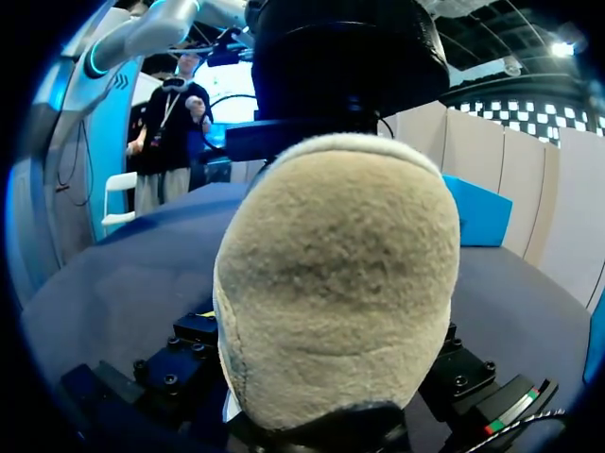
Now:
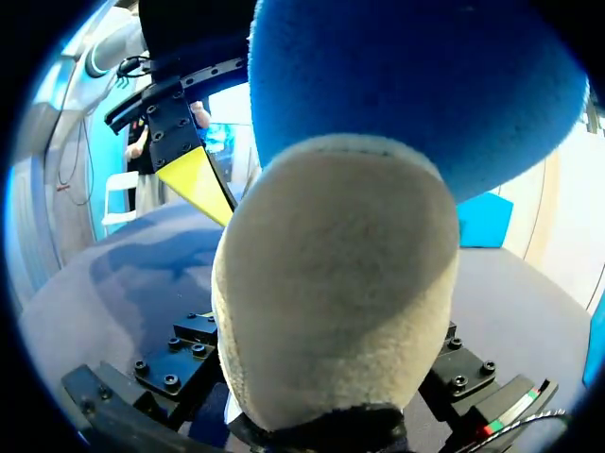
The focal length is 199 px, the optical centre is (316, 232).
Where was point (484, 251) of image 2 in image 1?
[484, 250]
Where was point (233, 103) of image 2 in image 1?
[233, 103]
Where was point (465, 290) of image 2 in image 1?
[465, 289]
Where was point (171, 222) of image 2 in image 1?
[170, 222]
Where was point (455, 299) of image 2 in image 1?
[455, 298]
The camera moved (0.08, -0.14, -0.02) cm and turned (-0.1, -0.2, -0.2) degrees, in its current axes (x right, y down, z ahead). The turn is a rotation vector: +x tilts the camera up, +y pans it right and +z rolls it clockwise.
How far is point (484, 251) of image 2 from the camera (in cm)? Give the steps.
In image 1: (484, 250)
Lens distortion: too large to triangulate
Estimated depth ≈ 34.9 cm
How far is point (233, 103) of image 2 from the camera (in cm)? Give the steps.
In image 1: (233, 103)
Lens distortion: too large to triangulate
Estimated depth ≈ 137.8 cm
